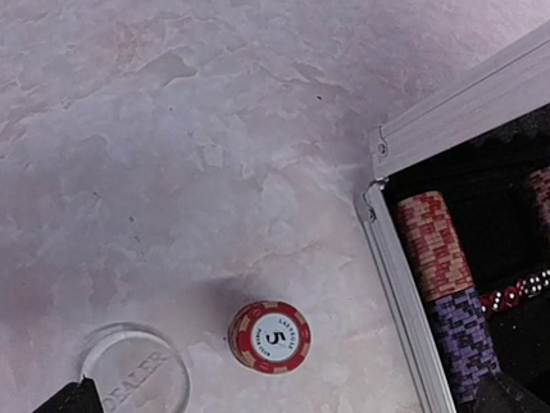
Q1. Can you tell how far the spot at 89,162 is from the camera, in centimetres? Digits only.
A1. 27.5

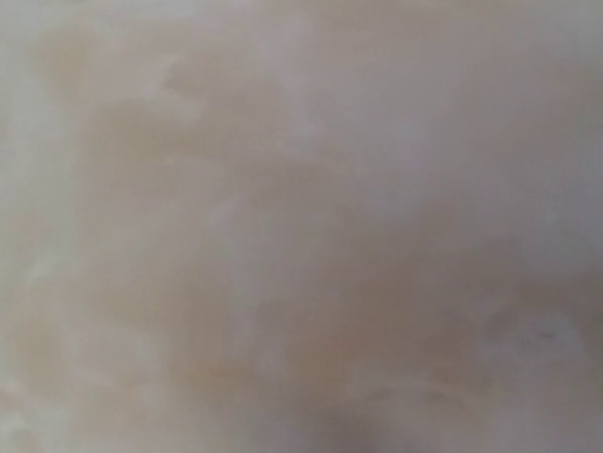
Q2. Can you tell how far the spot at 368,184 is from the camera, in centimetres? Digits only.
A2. 13.6

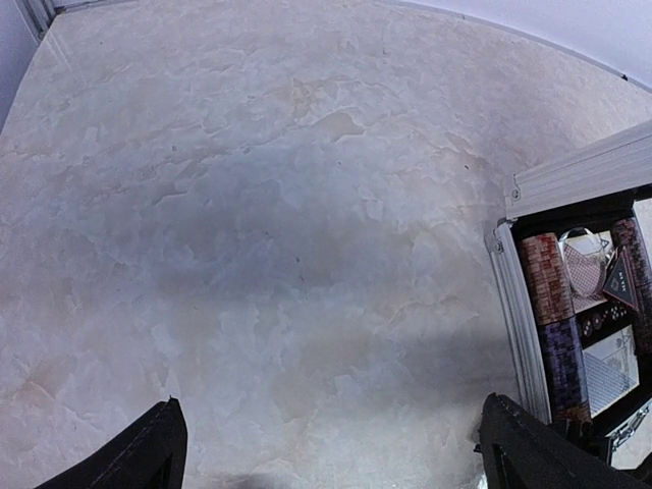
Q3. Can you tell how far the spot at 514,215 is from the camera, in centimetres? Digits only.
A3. 23.9

